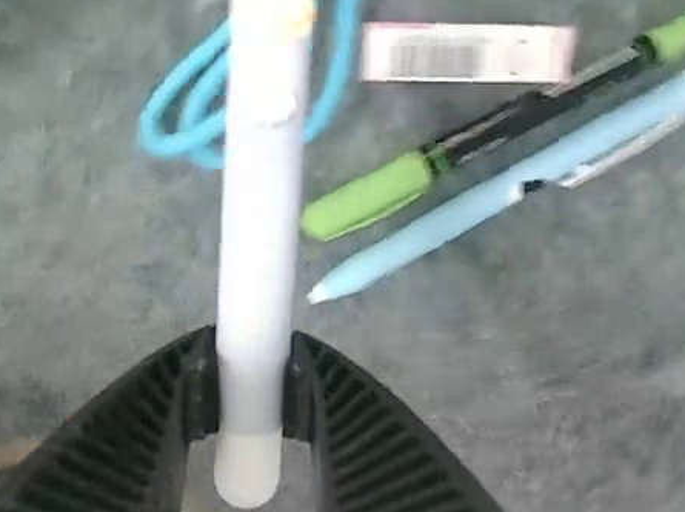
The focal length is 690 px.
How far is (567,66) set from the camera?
8.54 inches

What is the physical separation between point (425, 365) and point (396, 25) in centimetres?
11.4

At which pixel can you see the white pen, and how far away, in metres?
(265, 105), 0.107 metres

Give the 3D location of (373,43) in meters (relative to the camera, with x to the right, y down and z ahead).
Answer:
(0.009, -0.061, 0.198)

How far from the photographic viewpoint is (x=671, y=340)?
0.250 m

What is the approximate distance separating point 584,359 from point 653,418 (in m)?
0.037

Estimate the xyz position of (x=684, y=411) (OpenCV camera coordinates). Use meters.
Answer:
(0.122, 0.056, 0.258)

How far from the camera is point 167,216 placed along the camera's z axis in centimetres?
21.7

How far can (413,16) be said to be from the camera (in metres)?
0.207

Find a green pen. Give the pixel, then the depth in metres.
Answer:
(488, 128), 0.218 metres

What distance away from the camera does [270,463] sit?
13.3 cm

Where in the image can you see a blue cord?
[197,105]

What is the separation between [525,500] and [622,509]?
0.124 ft

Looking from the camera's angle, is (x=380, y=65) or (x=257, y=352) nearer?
(x=257, y=352)

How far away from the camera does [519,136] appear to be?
22.2 centimetres

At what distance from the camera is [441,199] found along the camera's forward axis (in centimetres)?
22.6

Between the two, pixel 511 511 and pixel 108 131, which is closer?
pixel 108 131

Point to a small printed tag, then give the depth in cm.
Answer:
(465,49), 20.1 cm

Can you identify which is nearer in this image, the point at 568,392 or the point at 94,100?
the point at 94,100

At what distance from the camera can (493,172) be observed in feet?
0.740

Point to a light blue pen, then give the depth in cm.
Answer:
(519, 182), 22.0 cm

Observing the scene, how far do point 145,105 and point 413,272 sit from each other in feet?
0.331
